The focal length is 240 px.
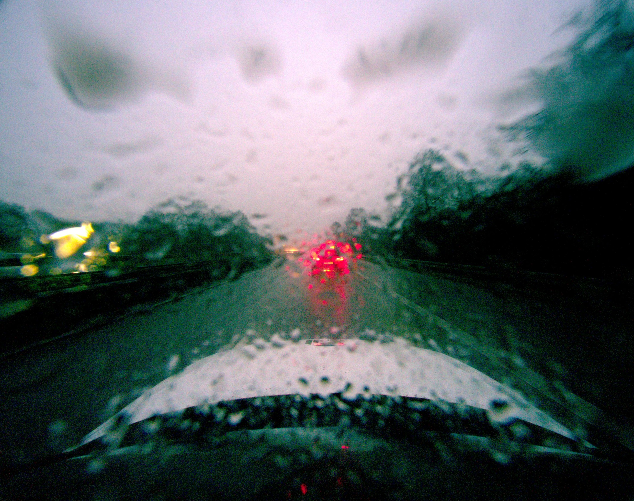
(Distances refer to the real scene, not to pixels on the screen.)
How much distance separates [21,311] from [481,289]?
1377cm

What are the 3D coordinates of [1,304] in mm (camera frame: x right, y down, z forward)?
(-7017, 1209, 5204)

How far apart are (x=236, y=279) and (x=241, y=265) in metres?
7.91

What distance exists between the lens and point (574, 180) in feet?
61.5

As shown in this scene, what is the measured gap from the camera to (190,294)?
8.67m

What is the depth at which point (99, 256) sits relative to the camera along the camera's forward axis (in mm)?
7317

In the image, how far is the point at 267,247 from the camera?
4720 centimetres

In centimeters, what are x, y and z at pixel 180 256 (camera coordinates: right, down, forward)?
(-695, 34, 1168)

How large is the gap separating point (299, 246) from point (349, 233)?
10.5 m

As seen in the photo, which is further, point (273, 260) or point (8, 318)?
point (273, 260)

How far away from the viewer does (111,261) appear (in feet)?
25.7

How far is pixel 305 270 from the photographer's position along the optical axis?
11.5 meters

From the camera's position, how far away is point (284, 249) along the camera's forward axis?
4781 centimetres

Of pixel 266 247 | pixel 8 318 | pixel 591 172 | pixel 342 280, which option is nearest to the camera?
pixel 8 318

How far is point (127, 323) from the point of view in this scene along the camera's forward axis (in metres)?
5.14

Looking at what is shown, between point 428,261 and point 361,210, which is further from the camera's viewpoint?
point 361,210

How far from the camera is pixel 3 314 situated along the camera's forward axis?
5.13 metres

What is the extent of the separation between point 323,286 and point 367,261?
3721 centimetres

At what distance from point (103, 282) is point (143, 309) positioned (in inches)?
81.0

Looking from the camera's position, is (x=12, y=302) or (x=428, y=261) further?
(x=428, y=261)

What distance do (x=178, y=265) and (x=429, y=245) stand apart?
21014 mm

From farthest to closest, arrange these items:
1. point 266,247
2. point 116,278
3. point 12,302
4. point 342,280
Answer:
point 266,247 > point 342,280 > point 116,278 > point 12,302

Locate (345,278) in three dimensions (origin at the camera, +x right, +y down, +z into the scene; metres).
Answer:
(1.16, 1.44, 11.64)
